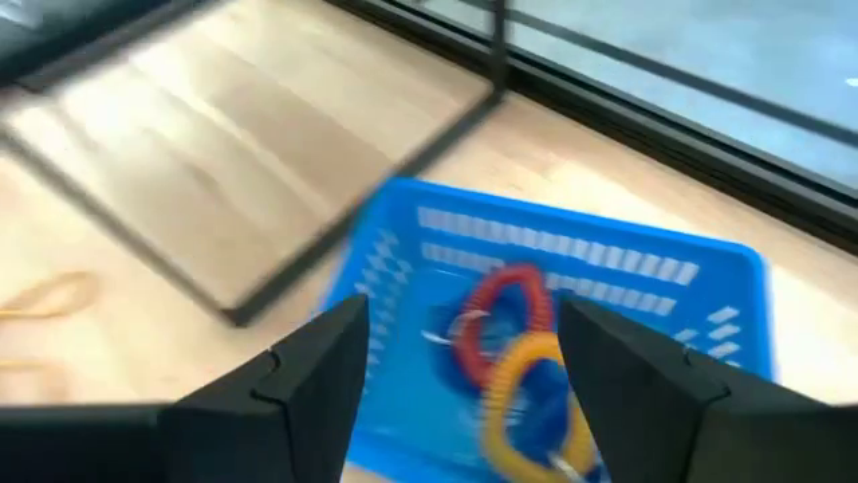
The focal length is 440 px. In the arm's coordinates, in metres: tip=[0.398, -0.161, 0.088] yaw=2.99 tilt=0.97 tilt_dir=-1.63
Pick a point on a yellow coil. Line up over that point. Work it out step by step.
Yellow coil: at (530, 391)
Going straight down, the gripper lands at: (481, 409)
Gap right in the image ≈ 0.020 m
Gap up in the image ≈ 0.002 m
Image right, in the arm's axes = (cos(yaw), sin(yaw)) = (cos(2.99), sin(2.99)) = (-0.989, 0.151)
Image up, in the arm's axes = (-sin(yaw), cos(yaw)) = (-0.151, -0.989)
Move = gap right × image right + gap up × image up = 0.020 × (-0.989, 0.151) + 0.002 × (-0.151, -0.989) = (-0.020, 0.001) m
Goal = tip + move = (0.398, -0.161) + (-0.020, 0.001) = (0.378, -0.160) m
Length of the move = √((-0.020)² + 0.001²) = 0.02002 m
Lined up to begin with (within 0.02 m)? 0.02002 ≥ 0.02, so no
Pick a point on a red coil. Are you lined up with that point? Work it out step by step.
Red coil: at (499, 315)
Going straight down, the gripper lands at: (481, 409)
Gap right in the image ≈ 0.011 m
Gap up in the image ≈ 0.040 m
Image right, in the arm's axes = (cos(yaw), sin(yaw)) = (cos(2.99), sin(2.99)) = (-0.989, 0.151)
Image up, in the arm's axes = (-sin(yaw), cos(yaw)) = (-0.151, -0.989)
Move = gap right × image right + gap up × image up = 0.011 × (-0.989, 0.151) + 0.040 × (-0.151, -0.989) = (-0.017, -0.038) m
Goal = tip + move = (0.398, -0.161) + (-0.017, -0.038) = (0.381, -0.199) m
Length of the move = √((-0.017)² + (-0.038)²) = 0.042 m
Lined up (within 0.02 m)? 0.042 ≥ 0.02, so no
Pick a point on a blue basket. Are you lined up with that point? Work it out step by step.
Blue basket: at (563, 270)
Going straight down, the gripper lands at: (481, 409)
Gap right in the image ≈ 0.041 m
Gap up in the image ≈ 0.054 m
Image right, in the arm's axes = (cos(yaw), sin(yaw)) = (cos(2.99), sin(2.99)) = (-0.989, 0.151)
Image up, in the arm's axes = (-sin(yaw), cos(yaw)) = (-0.151, -0.989)
Move = gap right × image right + gap up × image up = 0.041 × (-0.989, 0.151) + 0.054 × (-0.151, -0.989) = (-0.049, -0.047) m
Goal = tip + move = (0.398, -0.161) + (-0.049, -0.047) = (0.349, -0.208) m
Length of the move = √((-0.049)² + (-0.047)²) = 0.068 m
Lined up (within 0.02 m)? 0.068 ≥ 0.02, so no
